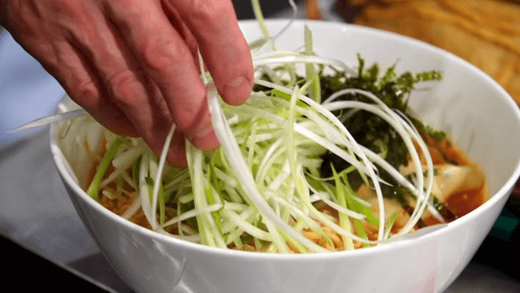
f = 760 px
What's the z-distance of the food in bowl near 295,164 from the camera?
Answer:
Roughly 11.8 inches
How much does the food in bowl near 295,164 measure along its longest side?
Answer:
Roughly 6.3 inches
